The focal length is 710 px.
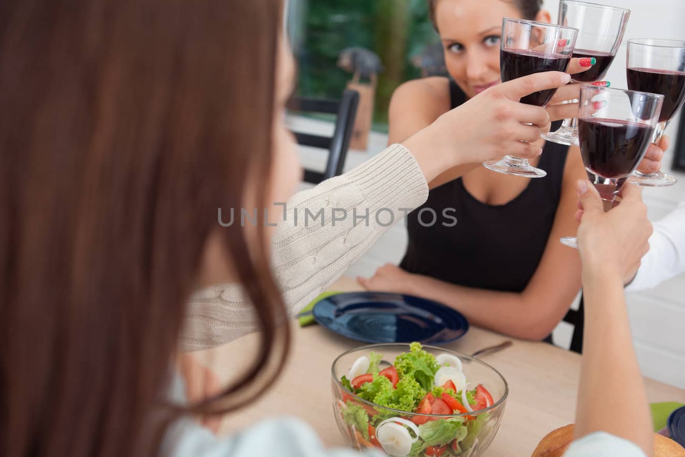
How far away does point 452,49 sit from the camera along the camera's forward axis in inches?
74.3

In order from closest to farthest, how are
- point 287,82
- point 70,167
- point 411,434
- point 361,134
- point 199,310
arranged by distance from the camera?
point 70,167, point 287,82, point 411,434, point 199,310, point 361,134

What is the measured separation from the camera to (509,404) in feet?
3.92

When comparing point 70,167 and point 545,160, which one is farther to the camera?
point 545,160

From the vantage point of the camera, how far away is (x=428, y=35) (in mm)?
3041

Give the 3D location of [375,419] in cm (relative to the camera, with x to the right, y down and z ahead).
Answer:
(4, 24, 90)

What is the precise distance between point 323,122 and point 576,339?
2077 mm

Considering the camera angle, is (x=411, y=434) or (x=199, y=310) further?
(x=199, y=310)

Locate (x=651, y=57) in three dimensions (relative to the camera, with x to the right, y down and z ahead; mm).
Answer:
(434, -241, 999)

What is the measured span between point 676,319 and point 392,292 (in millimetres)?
1240

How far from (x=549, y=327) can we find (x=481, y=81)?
66 cm

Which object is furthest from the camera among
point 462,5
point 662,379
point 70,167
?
point 662,379

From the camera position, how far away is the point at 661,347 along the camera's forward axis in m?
2.42

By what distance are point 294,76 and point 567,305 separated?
3.80 ft

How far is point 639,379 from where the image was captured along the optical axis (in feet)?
2.38

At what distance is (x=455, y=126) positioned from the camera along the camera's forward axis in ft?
3.69

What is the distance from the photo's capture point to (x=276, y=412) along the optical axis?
113 centimetres

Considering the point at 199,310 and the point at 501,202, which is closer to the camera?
the point at 199,310

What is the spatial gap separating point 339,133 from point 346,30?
130 cm

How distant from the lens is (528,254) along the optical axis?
6.10 feet

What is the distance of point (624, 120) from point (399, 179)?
36cm

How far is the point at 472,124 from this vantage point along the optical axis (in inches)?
43.4

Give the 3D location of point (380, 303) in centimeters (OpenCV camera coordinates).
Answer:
(8, 16, 156)
